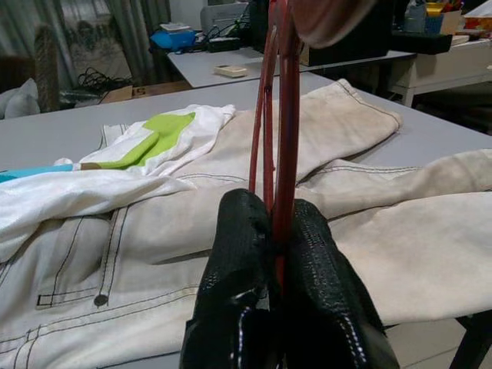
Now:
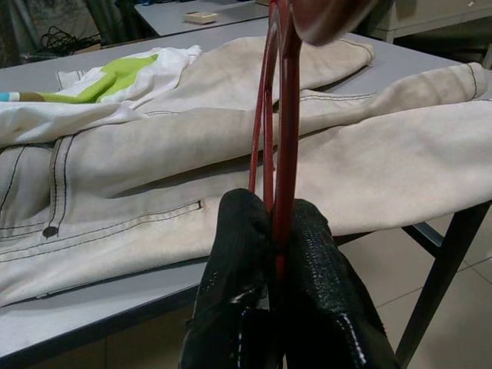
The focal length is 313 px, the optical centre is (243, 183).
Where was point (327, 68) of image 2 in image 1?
[357, 136]
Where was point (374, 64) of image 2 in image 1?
[402, 131]
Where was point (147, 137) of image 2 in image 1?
[196, 211]
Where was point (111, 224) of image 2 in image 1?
[157, 294]
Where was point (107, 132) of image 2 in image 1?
[158, 205]
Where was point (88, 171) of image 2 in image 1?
[141, 243]
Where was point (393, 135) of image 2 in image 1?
[430, 220]
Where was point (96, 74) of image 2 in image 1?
[138, 130]
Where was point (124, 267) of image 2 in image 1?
[170, 343]
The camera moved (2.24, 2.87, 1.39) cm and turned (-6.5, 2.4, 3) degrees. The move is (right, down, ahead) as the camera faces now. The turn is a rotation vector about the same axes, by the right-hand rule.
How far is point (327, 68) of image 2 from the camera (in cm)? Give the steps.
In image 1: (357, 136)
Lens distortion: small
With the camera's turn undone = (357, 136) rotated by (6.5, -2.4, -3) degrees = (341, 94)
Shift in y = 94 − 68 = 26 px
Pixels from centre = 94 − 183 = -89 px
Depth = (focal length × move down − pixels from centre × move ahead) / shift = (313 × 2.87 − (-89) × 1.39) / 26 = (898.31 − (-123.71)) / 26 = 1022.02 / 26 = 39.3 cm
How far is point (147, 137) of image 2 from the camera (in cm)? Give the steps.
In image 1: (196, 211)
Lens distortion: small
With the camera's turn undone = (196, 211) rotated by (6.5, -2.4, -3) degrees = (183, 178)
Shift in y = 178 − 137 = 41 px
Pixels from centre = 178 − 183 = -5 px
Depth = (focal length × move down − pixels from centre × move ahead) / shift = (313 × 2.87 − (-5) × 1.39) / 41 = (898.31 − (-6.95)) / 41 = 905.26 / 41 = 22.1 cm
